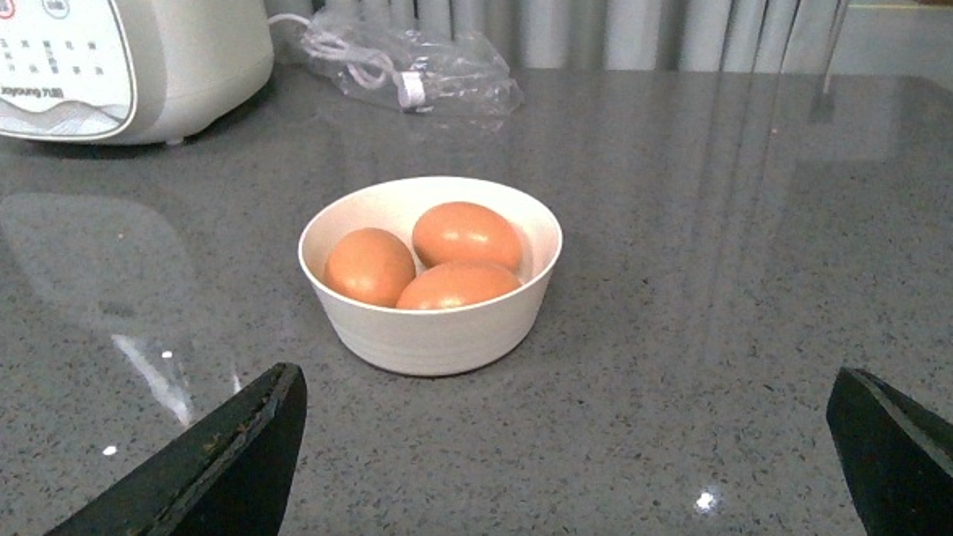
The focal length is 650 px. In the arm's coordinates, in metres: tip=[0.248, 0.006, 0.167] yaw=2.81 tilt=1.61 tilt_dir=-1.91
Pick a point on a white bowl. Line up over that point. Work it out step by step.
White bowl: pixel (450, 341)
Where the gripper would land: below the image
Offset right in the image: about -0.032 m
Offset up in the image: about 0.136 m
Image right, in the arm's axes = (cos(yaw), sin(yaw)) = (cos(2.81), sin(2.81)) = (-0.946, 0.326)
Image up, in the arm's axes = (-sin(yaw), cos(yaw)) = (-0.326, -0.946)
Move = offset right * image right + offset up * image up = -0.032 * (-0.946, 0.326) + 0.136 * (-0.326, -0.946) = (-0.014, -0.139) m
Target = tip + move = (0.248, 0.006) + (-0.014, -0.139) = (0.234, -0.133) m
Distance to move = sqrt((-0.014)^2 + (-0.139)^2) = 0.140 m
Lined up already (within 0.02 m)? 0.140 >= 0.02, so no
